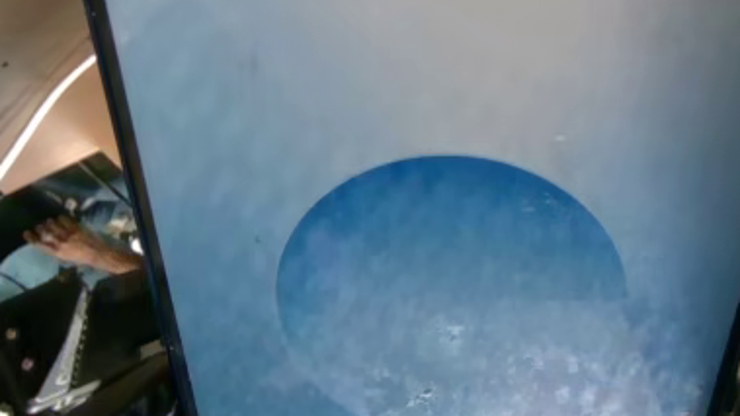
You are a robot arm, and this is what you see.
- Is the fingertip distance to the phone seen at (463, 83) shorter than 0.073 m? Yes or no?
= yes
